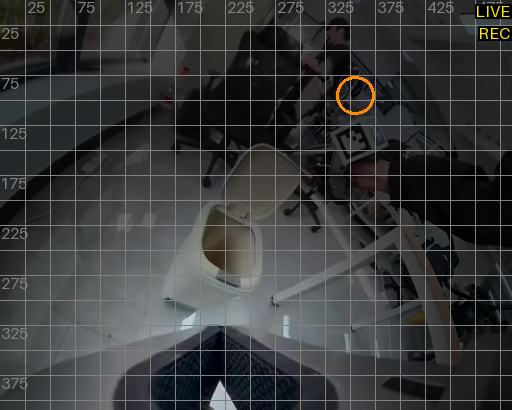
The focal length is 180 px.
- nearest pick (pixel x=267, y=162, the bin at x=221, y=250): Pixel x=267, y=162
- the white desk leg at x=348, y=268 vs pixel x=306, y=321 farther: Pixel x=306, y=321
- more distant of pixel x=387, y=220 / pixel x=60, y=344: Pixel x=387, y=220
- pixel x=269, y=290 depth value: 99 cm
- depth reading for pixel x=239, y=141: 109 cm
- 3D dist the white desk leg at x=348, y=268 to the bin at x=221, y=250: 54 cm
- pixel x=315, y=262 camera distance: 152 cm
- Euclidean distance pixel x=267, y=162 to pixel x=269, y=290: 76 cm
